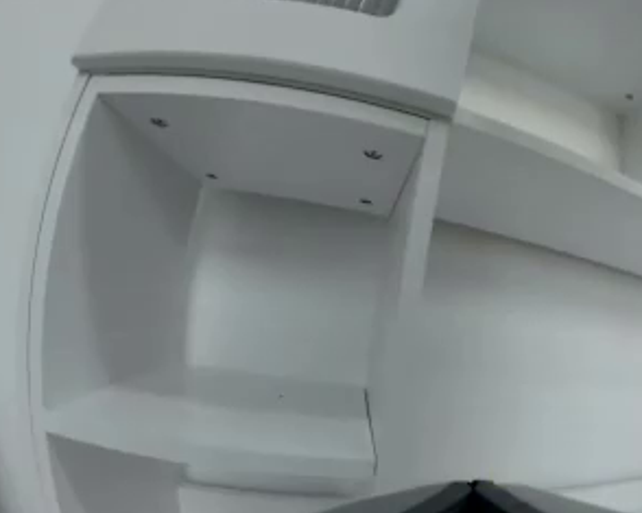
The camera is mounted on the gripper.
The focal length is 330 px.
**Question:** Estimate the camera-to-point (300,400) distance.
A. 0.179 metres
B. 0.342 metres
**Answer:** B

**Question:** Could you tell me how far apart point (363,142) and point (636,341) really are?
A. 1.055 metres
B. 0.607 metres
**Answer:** B

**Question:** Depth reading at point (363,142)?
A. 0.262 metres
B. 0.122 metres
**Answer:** A

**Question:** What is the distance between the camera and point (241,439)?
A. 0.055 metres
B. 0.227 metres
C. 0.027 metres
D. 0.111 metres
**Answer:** B

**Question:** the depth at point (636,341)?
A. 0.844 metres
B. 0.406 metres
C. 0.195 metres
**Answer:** B

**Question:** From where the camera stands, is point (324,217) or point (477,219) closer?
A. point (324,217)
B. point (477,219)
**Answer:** B

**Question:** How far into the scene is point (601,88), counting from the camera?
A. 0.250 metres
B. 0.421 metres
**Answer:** B

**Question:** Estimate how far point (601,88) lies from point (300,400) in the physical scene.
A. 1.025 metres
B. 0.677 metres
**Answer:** B

